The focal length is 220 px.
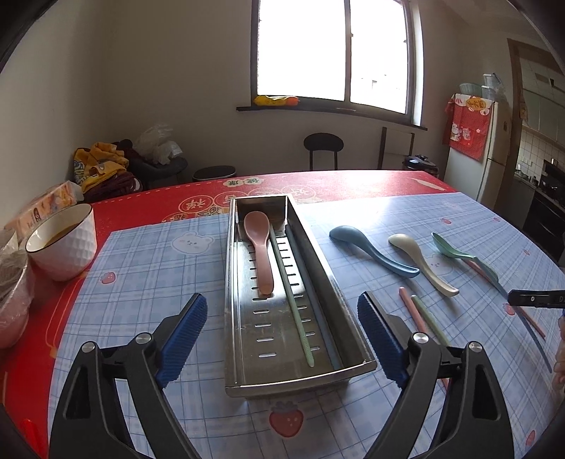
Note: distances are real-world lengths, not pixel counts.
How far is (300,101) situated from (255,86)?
284 mm

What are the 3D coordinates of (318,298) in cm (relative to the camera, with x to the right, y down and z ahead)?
(3.8, 6.4, 21.3)

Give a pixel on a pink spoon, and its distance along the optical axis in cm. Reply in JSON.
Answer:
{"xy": [260, 247], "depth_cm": 25.9}

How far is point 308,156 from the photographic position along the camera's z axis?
1307mm

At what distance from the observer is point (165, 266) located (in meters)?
0.252

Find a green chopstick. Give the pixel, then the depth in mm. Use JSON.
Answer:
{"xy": [291, 304], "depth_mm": 206}

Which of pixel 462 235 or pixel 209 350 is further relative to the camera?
pixel 462 235

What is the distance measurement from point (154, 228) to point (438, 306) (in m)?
0.433

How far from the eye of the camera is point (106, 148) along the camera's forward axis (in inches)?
24.86

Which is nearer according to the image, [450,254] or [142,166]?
[450,254]

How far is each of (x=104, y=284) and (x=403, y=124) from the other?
1.911 meters

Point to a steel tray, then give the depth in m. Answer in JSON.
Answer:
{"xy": [244, 318], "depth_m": 0.194}

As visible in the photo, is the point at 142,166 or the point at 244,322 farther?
the point at 142,166

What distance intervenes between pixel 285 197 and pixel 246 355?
24.3 centimetres

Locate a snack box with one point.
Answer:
(46, 208)

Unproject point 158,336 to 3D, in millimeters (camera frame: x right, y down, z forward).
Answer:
(-49, 40, 69)

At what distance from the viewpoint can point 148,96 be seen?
0.844m

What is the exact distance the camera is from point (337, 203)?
0.420 meters

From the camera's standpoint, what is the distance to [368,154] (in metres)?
1.425

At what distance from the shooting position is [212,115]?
1026 mm

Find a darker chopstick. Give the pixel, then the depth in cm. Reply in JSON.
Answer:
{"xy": [320, 311], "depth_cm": 20.1}

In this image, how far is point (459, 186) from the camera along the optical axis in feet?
4.581

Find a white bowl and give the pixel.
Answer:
[64,240]
